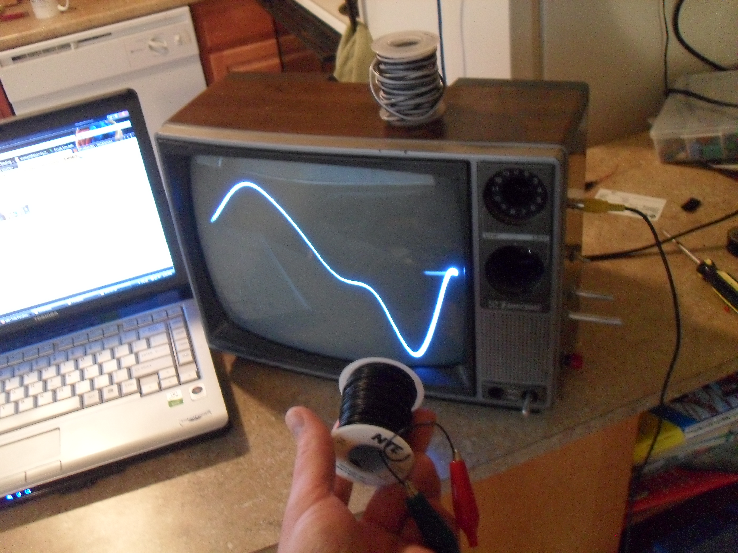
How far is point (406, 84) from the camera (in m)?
0.637
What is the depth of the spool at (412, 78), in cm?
66.8
